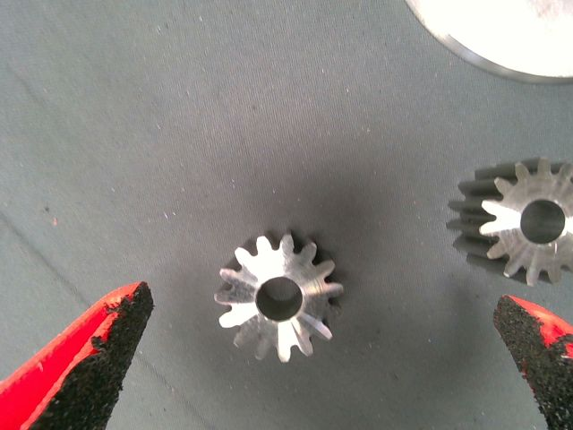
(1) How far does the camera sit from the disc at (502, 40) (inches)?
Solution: 5
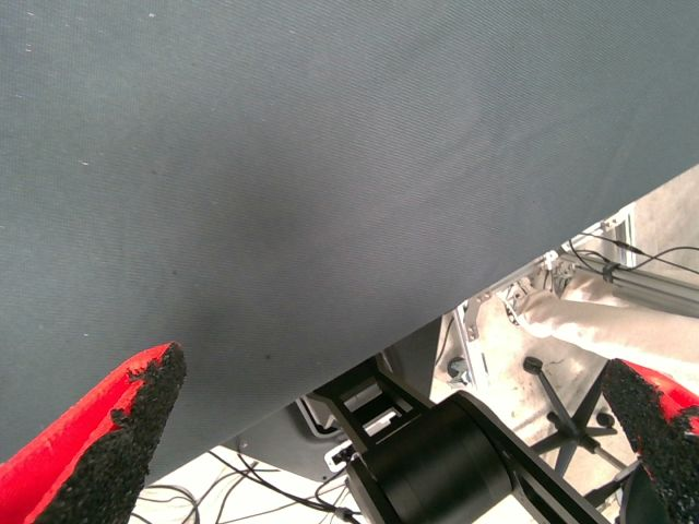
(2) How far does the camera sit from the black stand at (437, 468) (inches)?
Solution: 18
